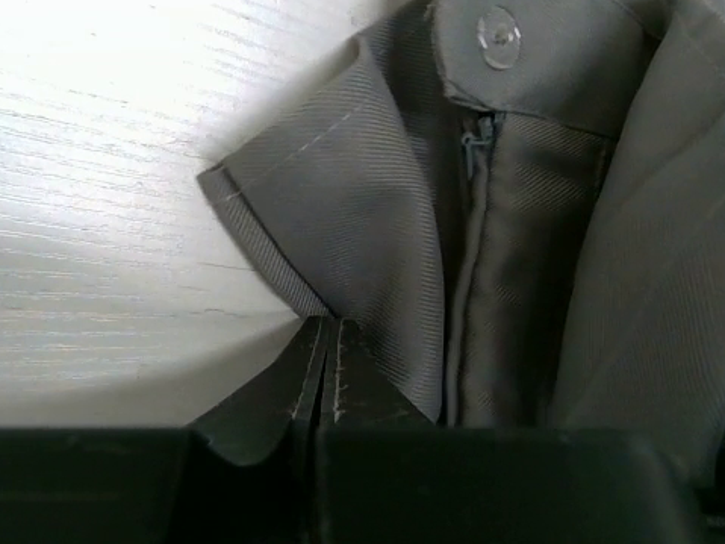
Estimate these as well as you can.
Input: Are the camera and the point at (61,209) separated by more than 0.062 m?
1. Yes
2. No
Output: 1.
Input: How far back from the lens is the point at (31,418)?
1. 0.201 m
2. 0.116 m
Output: 2.
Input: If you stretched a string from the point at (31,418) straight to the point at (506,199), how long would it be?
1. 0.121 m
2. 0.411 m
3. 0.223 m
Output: 1.
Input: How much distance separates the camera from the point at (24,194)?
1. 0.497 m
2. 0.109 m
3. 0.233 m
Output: 2.
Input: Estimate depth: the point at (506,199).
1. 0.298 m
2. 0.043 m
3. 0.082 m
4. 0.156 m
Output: 4.
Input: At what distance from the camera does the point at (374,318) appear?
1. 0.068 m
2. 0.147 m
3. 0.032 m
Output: 2.
